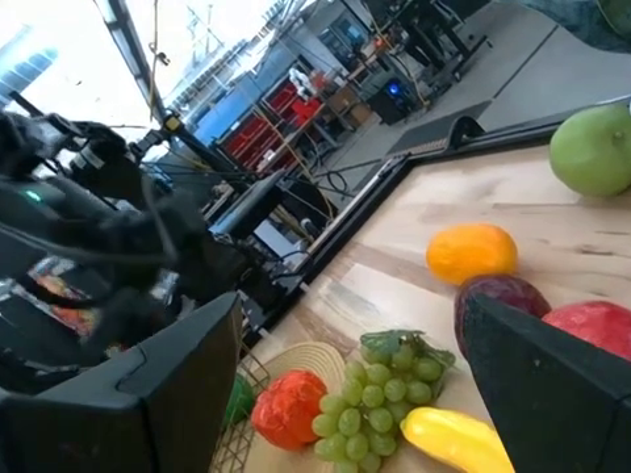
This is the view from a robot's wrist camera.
Prompt: If the frame stays fixed, which way must the picture move to put the red apple at (594, 321) in the centre, right or left?
Response: left

Prompt: In the OpenGL convention, where the camera looks down the negative z axis, which object has the more negative z value, the red apple at (594, 321) or the green apple at (601, 149)?
Response: the green apple

Prompt: Which is nearer to bumping into the bottom border of the picture: the green apple at (601, 149) or the red apple at (594, 321)?
Response: the red apple

Prompt: Pulled directly away from the camera, would the green apple at (601, 149) lead the way ahead of the red apple at (594, 321)?
Response: yes

Prompt: Moving sideways, through which edge could the green apple at (601, 149) leave the frame after the shorter trip: right or left?
Response: right

Prompt: Scanning the photo bottom row first and moving up, which gets encountered later, the red apple at (594, 321) or the orange-yellow fruit at (472, 250)?
Response: the orange-yellow fruit

